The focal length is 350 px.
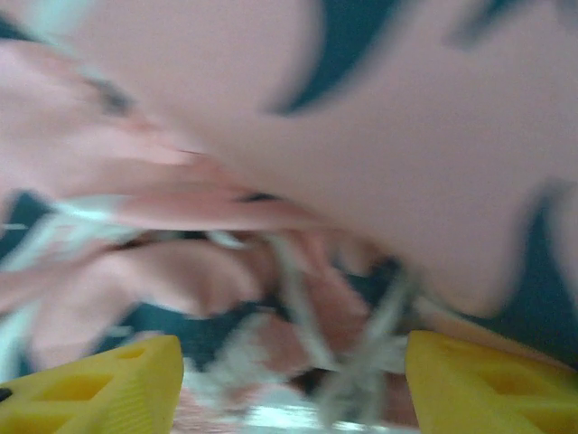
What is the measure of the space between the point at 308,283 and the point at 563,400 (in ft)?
0.205

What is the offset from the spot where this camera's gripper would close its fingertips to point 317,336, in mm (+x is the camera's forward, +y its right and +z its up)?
(11, 7, 0)

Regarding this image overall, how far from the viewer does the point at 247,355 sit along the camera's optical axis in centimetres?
10.7

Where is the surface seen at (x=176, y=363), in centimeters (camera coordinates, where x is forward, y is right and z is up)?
(9.1, -3.0, -3.8)

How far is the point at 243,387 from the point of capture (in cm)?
10.8

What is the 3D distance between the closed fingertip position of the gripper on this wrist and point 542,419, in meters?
0.054

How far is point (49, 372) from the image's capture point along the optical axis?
7.1cm

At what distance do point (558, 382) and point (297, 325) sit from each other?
0.063 metres

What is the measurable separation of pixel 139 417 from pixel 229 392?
43mm

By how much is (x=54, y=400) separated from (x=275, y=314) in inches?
2.36

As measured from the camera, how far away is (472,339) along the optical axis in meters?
0.088

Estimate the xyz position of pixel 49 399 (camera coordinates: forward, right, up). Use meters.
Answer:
(0.065, -0.045, -0.034)

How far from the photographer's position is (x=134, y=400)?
68 millimetres

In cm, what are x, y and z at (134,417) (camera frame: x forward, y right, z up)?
(6.8, -3.0, -3.9)

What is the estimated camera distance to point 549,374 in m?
0.066

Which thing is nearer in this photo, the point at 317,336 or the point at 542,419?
the point at 542,419

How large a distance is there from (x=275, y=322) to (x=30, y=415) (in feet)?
0.207

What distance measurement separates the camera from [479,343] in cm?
8.1

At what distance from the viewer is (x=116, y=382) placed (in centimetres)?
6.7

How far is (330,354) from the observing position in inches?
4.09
